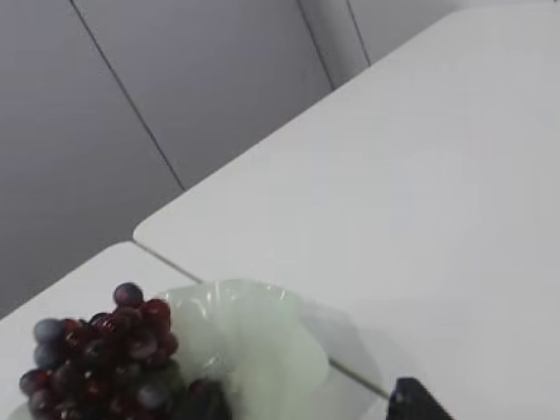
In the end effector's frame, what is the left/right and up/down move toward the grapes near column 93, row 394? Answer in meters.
Aligning the claw with the grapes near column 93, row 394 in the end effector's frame takes 0.119 meters to the left and 0.144 meters down.
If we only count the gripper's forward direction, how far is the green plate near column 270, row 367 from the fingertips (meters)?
0.248 meters.
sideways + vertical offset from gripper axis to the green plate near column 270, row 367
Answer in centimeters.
Shift 1.9 centimeters to the left and 15.8 centimeters down.
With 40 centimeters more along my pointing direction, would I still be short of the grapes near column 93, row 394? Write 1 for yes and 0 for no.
0
